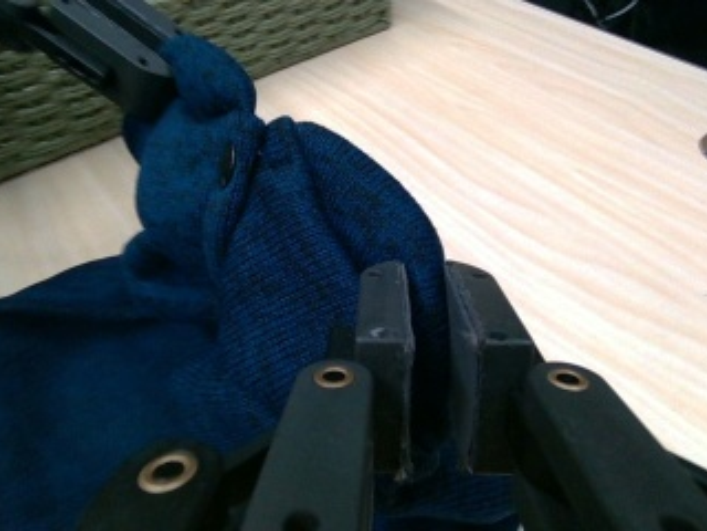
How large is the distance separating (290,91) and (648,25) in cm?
164.6

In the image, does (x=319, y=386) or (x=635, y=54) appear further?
(x=635, y=54)

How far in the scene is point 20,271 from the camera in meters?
0.28

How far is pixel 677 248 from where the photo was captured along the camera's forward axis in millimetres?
249

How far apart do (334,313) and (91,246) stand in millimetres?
226

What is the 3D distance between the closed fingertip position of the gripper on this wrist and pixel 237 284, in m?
0.04

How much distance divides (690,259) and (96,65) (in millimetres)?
281

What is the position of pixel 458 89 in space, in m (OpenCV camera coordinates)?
(0.079, -0.133, 0.359)

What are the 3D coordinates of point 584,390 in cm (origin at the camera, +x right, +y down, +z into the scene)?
(3.2, 1.8, 6.6)

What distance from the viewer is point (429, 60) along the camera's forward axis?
38.8 centimetres

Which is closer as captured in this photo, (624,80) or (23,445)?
(23,445)

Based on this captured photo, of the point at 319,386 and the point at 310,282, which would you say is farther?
the point at 310,282

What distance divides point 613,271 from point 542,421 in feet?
0.70

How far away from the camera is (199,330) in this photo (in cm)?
22.6

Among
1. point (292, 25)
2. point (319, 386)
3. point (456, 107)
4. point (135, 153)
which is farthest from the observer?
point (292, 25)

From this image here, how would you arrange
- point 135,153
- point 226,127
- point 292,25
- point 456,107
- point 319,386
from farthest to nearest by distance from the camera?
point 292,25, point 456,107, point 135,153, point 226,127, point 319,386

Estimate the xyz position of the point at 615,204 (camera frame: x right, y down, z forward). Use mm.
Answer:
(153, -36, 273)

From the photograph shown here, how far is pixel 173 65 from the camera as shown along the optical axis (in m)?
0.16

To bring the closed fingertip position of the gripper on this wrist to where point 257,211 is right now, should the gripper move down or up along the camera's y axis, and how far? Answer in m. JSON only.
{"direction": "up", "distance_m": 0.021}

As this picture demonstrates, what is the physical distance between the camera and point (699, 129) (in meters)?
0.31

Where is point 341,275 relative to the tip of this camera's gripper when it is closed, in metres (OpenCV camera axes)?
(-0.017, -0.004, 0.002)

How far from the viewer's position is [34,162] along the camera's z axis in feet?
1.07

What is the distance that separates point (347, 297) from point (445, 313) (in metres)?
0.02

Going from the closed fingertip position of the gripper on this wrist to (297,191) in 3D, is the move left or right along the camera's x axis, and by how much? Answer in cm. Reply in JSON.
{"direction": "left", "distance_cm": 2.9}

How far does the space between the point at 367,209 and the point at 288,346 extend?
0.135 feet

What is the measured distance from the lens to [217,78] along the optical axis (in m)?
0.15

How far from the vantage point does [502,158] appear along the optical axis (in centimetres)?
30.5
